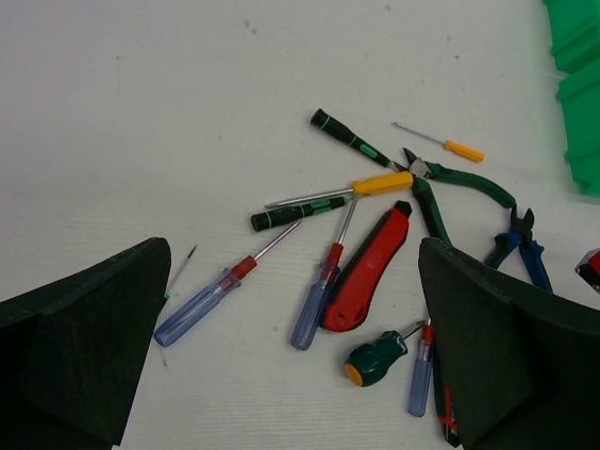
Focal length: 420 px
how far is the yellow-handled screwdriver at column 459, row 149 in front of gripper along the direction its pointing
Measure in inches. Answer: 10.4in
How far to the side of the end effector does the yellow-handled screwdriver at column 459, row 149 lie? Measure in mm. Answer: right 179mm
